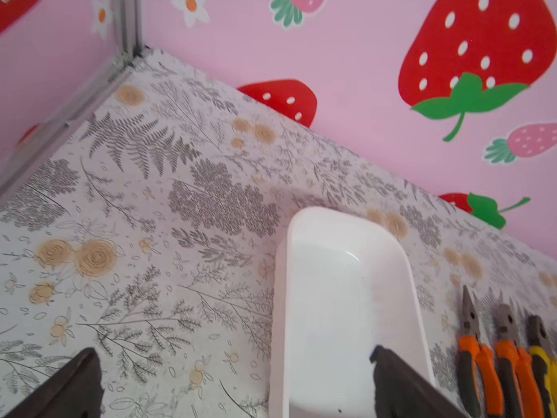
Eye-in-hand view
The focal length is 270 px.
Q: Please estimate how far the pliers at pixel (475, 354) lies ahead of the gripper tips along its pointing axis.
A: 16 centimetres
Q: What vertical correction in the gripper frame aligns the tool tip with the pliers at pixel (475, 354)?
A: 22 centimetres down
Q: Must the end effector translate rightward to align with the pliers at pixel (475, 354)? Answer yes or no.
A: yes
